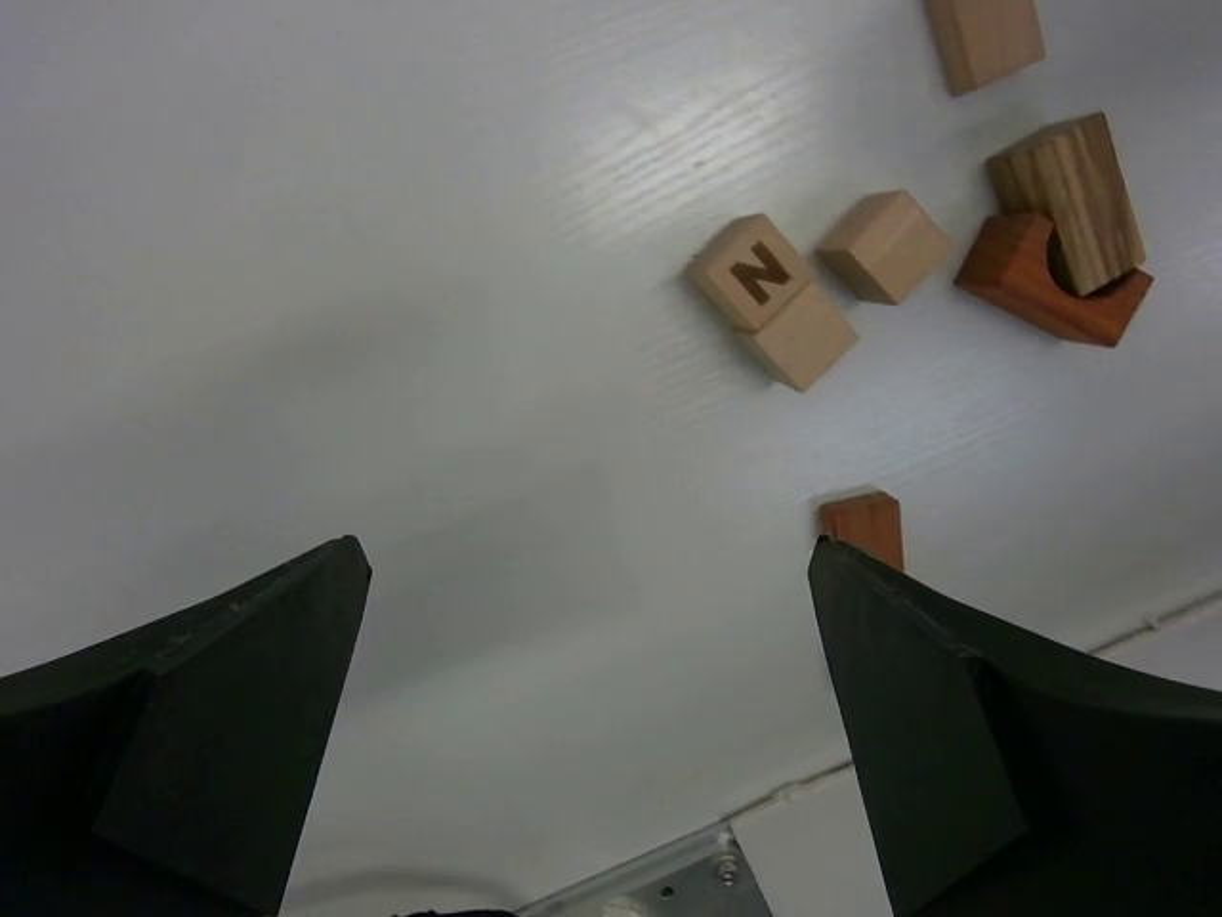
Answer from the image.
Q1. If I drew a straight line from the striped tan block at column 1075, row 178 to the plain tan block at column 802, row 341, how long would it be?
A1. 115 mm

Q2. Set the gripper width for the plain tan block at column 802, row 341: how wide is it?
A2. 33 mm

Q3. Planning a pinch grasp: is the small tan cube at column 884, row 245 narrower than the 60 mm finger gap? (yes/no)
A3. Yes

